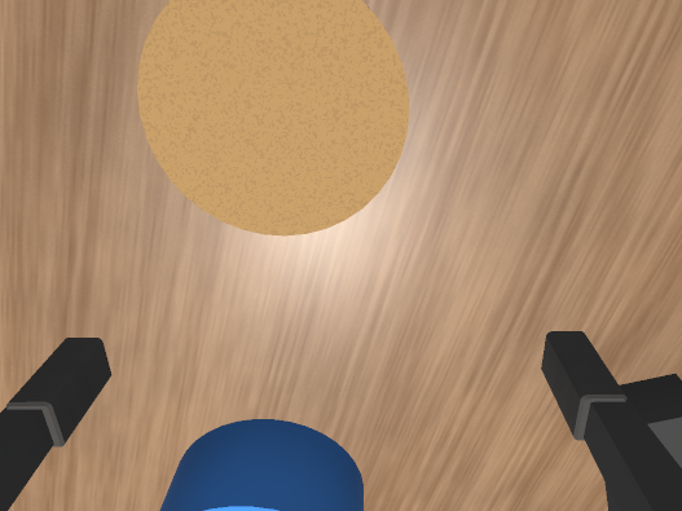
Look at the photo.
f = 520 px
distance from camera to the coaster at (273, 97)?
18.5 cm

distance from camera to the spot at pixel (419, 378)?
24.2 cm

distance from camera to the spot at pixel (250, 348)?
23.8 cm

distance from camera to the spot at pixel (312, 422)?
25.6 cm

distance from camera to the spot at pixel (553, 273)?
21.5 cm

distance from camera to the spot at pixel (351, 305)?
22.6 cm

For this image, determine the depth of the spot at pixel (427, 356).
23.6 cm

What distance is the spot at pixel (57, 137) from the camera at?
20.0 cm

